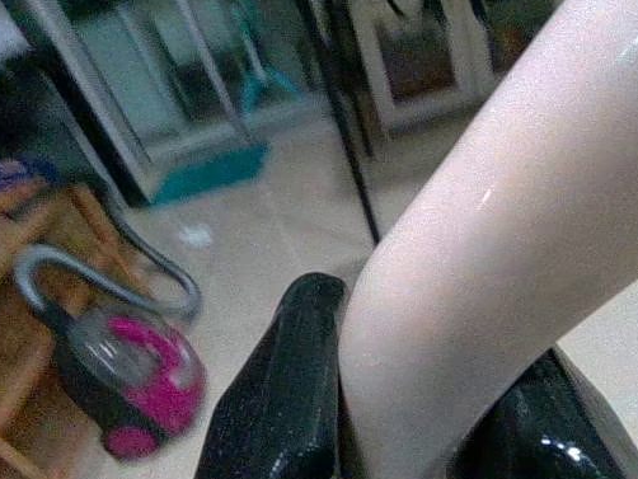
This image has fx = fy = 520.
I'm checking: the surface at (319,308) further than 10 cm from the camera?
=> No
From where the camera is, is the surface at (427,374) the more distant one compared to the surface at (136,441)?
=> No
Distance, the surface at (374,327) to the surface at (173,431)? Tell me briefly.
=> My estimate is 103.2 cm.
